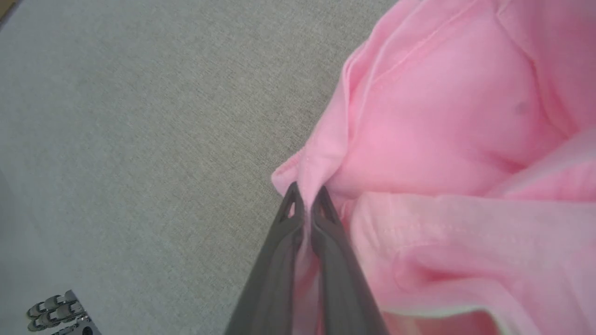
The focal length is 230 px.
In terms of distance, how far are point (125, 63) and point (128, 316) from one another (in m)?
0.188

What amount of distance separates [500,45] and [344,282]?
0.504 feet

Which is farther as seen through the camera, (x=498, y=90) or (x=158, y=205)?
(x=158, y=205)

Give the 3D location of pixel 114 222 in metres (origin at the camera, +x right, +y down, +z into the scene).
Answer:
(-0.130, 0.040, 0.158)

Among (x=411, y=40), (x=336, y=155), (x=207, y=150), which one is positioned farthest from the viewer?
(x=207, y=150)

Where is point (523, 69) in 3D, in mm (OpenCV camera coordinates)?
(123, -53, 119)

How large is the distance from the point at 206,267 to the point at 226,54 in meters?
0.140

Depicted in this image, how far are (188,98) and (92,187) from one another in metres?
0.102

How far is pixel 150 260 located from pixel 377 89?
0.581 feet

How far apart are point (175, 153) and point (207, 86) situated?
0.050 meters

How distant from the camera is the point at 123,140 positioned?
0.543 ft

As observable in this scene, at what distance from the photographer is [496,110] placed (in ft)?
0.397

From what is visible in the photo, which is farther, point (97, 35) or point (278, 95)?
point (97, 35)

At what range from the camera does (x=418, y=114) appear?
0.418 feet

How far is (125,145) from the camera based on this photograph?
0.164 meters

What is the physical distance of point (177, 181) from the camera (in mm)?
148

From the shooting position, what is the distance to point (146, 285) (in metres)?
0.145

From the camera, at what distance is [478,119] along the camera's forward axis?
12.3cm

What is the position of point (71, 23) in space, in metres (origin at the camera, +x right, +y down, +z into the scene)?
(-0.224, -0.142, 0.211)

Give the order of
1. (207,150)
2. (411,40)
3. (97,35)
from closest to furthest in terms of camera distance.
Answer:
(411,40) < (207,150) < (97,35)

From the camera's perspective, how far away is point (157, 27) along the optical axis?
0.583 feet

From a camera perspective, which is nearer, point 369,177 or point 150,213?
point 369,177

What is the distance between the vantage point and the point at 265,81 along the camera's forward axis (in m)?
0.147
